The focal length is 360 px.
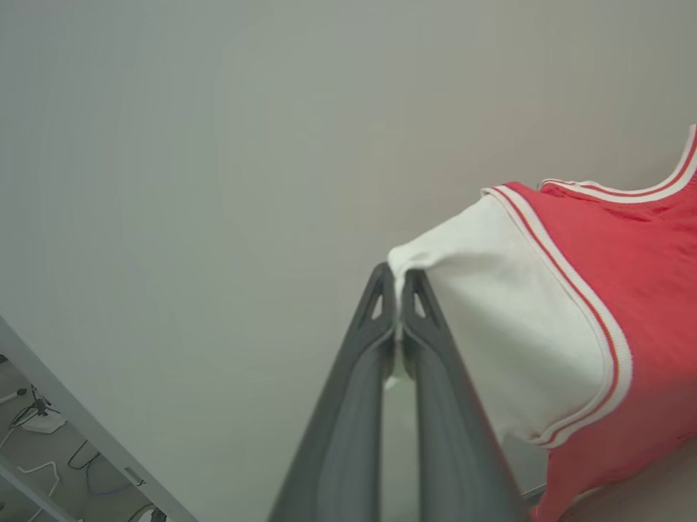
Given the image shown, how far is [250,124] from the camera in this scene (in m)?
0.295

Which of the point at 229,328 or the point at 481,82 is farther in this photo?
the point at 229,328

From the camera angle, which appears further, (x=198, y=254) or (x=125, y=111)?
(x=198, y=254)

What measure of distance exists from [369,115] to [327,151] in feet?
0.155

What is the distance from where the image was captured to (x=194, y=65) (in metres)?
0.278

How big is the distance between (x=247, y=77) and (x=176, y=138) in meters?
0.077

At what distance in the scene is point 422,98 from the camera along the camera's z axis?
29.3cm

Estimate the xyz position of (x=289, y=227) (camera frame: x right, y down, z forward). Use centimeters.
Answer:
(-5.3, -3.1, 33.1)

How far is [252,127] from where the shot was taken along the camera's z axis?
296 mm

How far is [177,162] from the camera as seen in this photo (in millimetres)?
304

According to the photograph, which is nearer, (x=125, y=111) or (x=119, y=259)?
(x=125, y=111)

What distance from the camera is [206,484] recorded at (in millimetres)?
467

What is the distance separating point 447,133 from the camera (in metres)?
0.307

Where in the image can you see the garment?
[682, 291]

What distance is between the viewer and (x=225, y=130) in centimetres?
29.5

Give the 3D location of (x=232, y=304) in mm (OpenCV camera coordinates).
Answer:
(-112, 43, 361)

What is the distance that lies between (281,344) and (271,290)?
0.222ft

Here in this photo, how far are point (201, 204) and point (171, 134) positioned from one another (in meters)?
0.060
